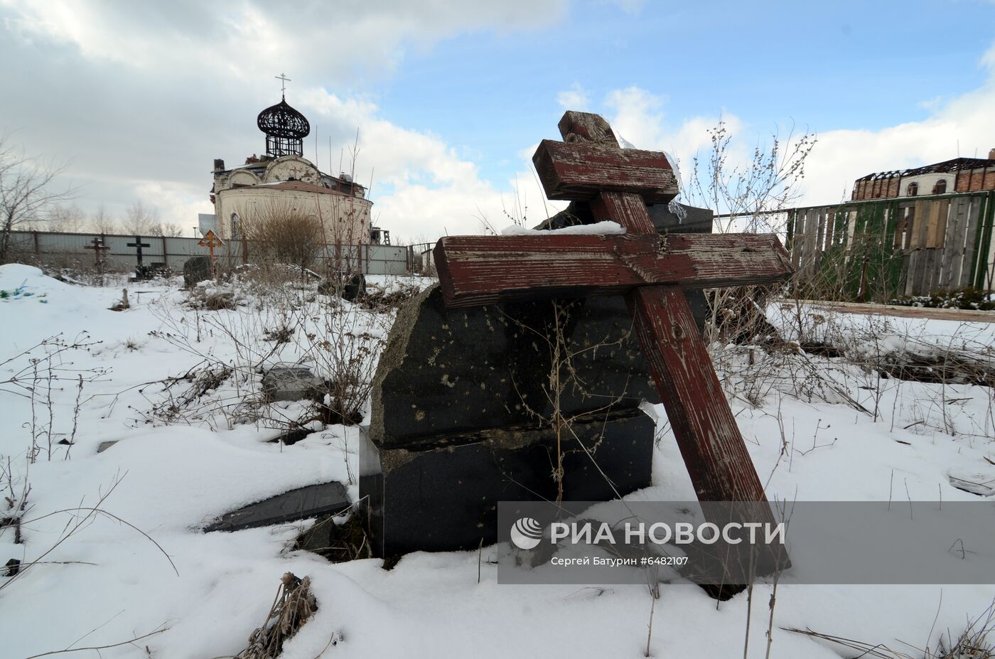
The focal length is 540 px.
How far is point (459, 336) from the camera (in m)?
1.432
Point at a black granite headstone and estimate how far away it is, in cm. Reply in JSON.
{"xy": [499, 418], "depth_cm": 152.2}
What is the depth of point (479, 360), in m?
1.466
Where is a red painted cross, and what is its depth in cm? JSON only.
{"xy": [631, 279], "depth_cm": 126.6}
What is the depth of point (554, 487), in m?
1.588
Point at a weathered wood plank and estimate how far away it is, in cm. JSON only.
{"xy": [601, 264], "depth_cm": 124.7}
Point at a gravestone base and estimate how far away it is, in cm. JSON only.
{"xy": [492, 477], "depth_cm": 149.6}
